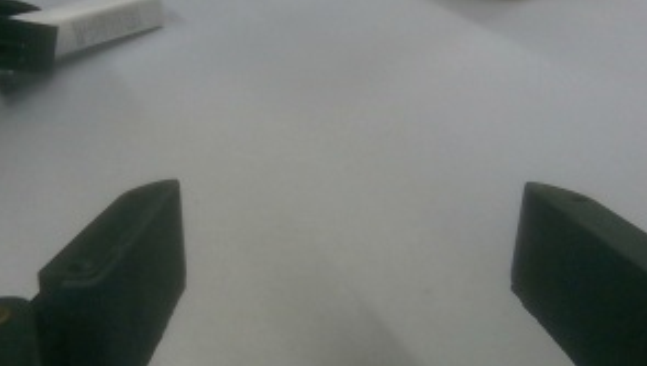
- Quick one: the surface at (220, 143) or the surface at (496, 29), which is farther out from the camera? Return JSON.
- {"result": "surface at (496, 29)"}
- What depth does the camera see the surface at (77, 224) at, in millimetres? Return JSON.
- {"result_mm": 180}
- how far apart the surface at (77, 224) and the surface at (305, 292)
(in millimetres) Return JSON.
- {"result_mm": 93}
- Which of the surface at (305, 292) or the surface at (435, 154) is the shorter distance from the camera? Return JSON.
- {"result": "surface at (305, 292)"}
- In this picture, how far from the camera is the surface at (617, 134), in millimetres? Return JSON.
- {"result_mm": 206}
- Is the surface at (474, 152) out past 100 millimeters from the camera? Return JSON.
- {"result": true}
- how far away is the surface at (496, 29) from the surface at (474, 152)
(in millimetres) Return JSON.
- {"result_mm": 103}
